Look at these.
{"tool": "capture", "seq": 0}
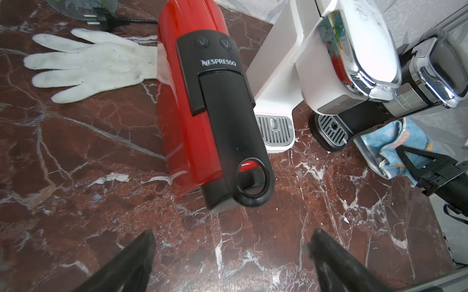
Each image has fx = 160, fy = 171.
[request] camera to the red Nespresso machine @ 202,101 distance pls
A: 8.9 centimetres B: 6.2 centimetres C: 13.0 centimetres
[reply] C
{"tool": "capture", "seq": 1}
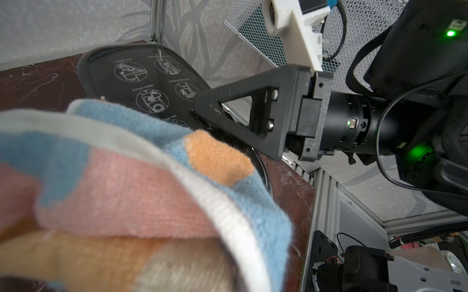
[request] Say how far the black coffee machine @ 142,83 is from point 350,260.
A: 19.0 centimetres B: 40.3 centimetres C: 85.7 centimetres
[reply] B
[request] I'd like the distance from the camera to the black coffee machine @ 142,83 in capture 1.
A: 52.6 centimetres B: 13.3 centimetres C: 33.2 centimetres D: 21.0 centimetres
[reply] B
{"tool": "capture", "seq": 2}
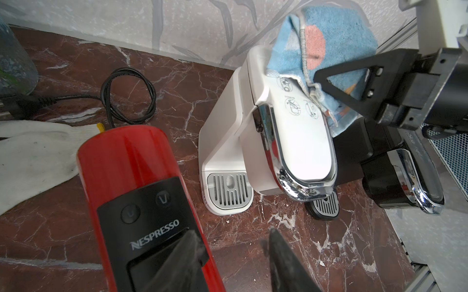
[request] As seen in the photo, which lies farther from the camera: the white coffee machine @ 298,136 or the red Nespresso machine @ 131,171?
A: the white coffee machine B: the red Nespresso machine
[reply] A
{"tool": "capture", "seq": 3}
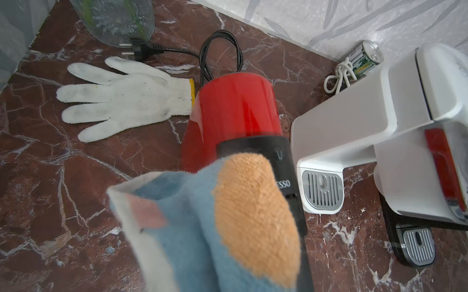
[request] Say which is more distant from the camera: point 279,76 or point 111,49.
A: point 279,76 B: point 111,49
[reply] A
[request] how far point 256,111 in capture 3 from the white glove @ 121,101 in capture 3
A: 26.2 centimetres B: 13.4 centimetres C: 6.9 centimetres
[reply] A
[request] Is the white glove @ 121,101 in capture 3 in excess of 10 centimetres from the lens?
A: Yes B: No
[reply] A
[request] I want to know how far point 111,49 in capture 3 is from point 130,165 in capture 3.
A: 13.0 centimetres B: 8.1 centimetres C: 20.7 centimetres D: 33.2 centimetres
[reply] C
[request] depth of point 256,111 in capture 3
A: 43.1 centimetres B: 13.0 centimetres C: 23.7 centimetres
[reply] B
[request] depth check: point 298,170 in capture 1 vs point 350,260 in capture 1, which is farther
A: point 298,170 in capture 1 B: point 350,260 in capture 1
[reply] A
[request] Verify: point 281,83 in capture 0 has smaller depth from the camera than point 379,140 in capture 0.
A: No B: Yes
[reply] B
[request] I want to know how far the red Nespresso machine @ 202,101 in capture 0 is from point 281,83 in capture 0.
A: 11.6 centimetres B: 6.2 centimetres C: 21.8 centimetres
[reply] C
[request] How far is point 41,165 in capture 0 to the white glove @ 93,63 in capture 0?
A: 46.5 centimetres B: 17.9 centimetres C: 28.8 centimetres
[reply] B
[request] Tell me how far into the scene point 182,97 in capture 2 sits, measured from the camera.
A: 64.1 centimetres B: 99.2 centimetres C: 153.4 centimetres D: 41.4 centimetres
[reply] D
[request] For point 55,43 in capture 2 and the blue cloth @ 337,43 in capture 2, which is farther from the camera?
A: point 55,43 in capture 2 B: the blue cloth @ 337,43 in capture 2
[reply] A
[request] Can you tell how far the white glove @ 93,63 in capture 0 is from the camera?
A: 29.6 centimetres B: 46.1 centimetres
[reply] A
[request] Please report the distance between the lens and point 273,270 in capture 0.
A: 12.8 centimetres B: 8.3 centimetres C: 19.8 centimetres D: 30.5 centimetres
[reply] D
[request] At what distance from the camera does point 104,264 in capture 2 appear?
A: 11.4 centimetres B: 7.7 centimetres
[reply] A
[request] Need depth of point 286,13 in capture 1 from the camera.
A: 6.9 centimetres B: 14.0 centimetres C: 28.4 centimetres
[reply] B
